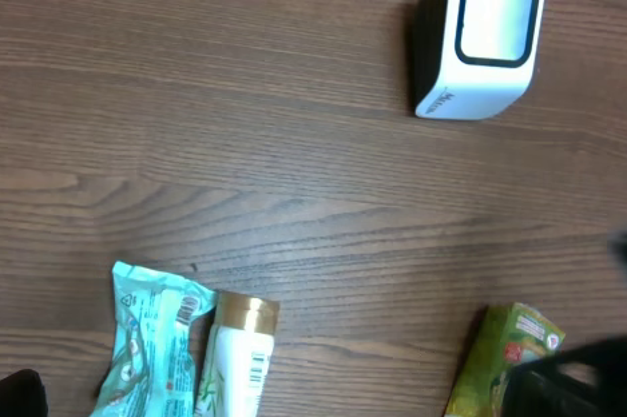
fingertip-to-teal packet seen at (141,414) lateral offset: left: 8.8cm
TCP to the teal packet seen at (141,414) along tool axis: 14.8cm
